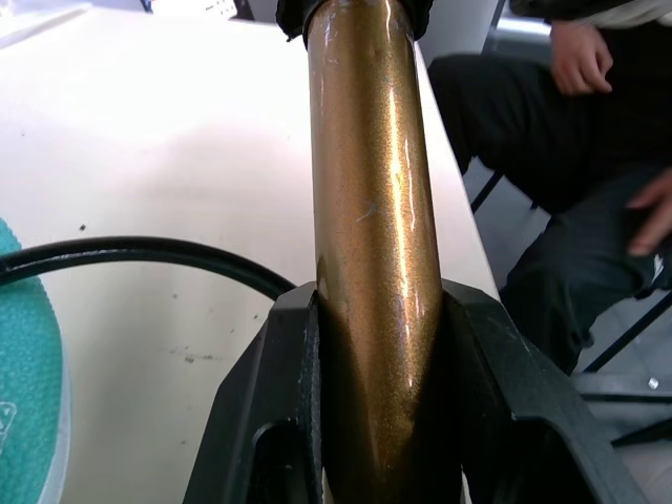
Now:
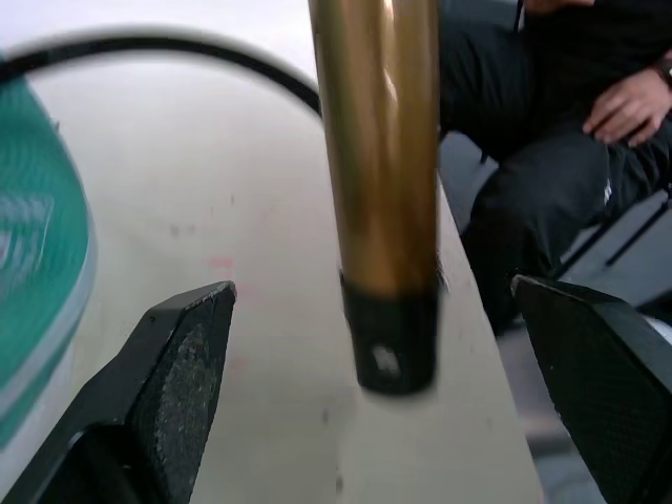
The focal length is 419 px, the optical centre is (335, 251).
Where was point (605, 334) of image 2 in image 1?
on the gripper
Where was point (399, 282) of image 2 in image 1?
moved
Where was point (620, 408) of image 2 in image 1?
on the gripper
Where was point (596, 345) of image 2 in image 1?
on the gripper
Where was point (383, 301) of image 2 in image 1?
moved
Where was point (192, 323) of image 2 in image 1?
on the gripper
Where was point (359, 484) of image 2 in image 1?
out of view
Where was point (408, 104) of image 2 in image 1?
moved
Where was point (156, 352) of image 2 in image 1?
on the gripper
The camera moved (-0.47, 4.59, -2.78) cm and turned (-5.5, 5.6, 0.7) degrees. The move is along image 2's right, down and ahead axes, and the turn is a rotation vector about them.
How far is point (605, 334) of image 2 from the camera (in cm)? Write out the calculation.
Same point in image 1: it moves with the camera, so can't triangulate
Depth by eye: about 7.0 cm
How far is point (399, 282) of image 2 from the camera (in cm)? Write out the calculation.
Same point in image 1: it moved, so can't triangulate
Depth by eye: about 8.6 cm
